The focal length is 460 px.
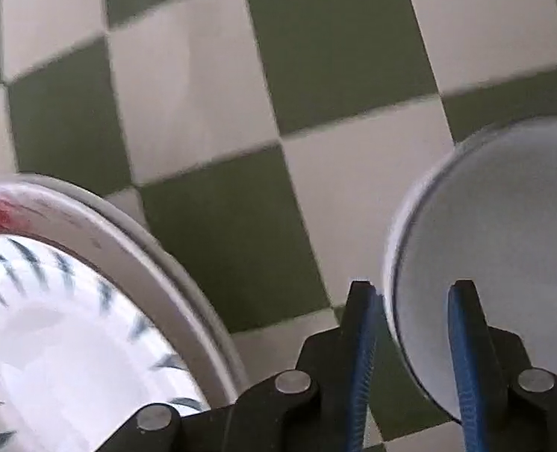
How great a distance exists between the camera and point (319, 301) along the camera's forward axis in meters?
0.199

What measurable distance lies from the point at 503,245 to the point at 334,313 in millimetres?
80

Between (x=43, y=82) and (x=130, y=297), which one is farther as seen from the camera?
(x=43, y=82)

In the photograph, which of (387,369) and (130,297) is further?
(387,369)

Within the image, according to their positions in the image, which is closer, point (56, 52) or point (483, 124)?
point (483, 124)

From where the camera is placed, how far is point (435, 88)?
0.604 feet

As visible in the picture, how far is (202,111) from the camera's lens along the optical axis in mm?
199

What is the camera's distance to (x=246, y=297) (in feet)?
0.666

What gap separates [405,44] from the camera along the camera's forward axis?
0.605 ft

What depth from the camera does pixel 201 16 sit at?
197 millimetres

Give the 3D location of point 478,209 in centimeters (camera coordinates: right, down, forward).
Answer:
(6.7, -0.5, 14.6)

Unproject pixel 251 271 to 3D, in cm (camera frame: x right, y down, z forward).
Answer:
(-1.2, 2.0, 20.2)

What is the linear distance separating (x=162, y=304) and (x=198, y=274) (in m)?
0.036

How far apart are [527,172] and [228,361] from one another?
0.134 m

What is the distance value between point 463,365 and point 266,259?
0.123 metres

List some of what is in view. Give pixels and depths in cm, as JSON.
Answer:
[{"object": "white bowl", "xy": [544, 257], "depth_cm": 14.8}]

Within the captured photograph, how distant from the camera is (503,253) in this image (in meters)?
0.150

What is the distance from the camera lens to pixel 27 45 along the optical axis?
0.695ft
